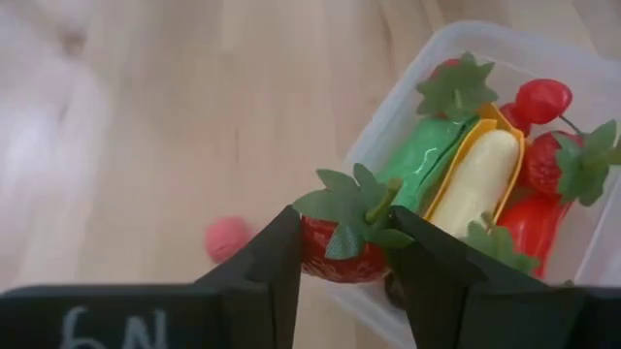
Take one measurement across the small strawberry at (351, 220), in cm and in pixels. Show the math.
Real size ≈ 3.4 cm
Edge pixels: (345, 174), (361, 282)
Apparent size = √((361 − 345)² + (282 − 174)²) = 109 px
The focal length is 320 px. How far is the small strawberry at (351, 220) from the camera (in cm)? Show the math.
Distance from the camera = focal length × real size / apparent size = 320 × 3.4 / 109 = 10.0 cm
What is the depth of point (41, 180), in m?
0.252
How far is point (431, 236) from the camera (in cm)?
8.0
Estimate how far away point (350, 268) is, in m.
0.093
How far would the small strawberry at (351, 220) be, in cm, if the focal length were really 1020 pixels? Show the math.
Distance from the camera = focal length × real size / apparent size = 1020 × 3.4 / 109 = 31.8 cm
